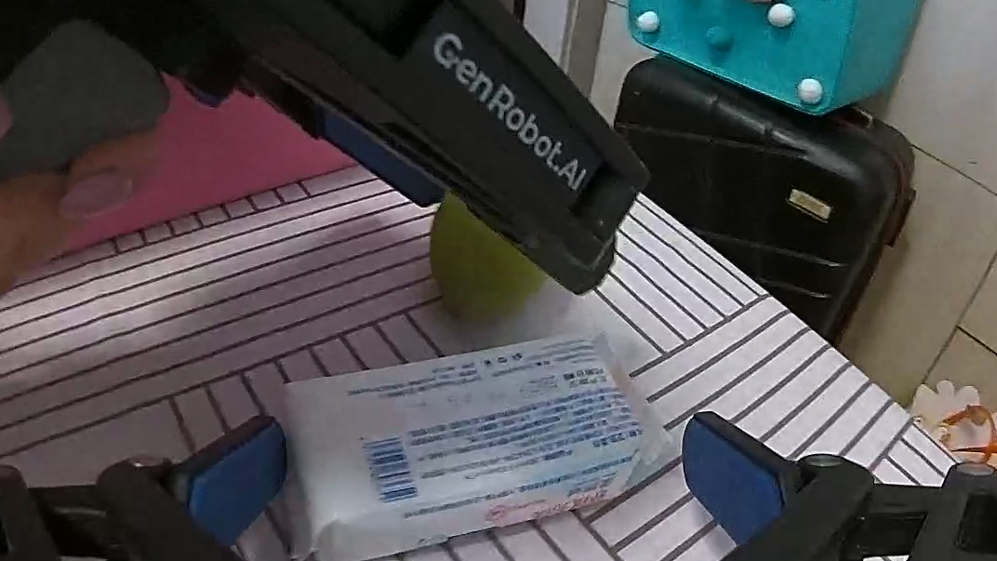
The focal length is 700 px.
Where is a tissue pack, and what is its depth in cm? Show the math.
Pixel: (481, 437)
Edges: (452, 354), (486, 531)
Size in the image = sqrt((486 - 452)**2 + (531 - 354)**2) = 180 px
Physical size ~ 4.3 cm
Distance from the camera = focal length * physical size / size in the image = 700 * 4.3 / 180 = 16.7 cm
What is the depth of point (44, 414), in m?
0.161
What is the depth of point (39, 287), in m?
0.200
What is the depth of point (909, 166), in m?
0.711
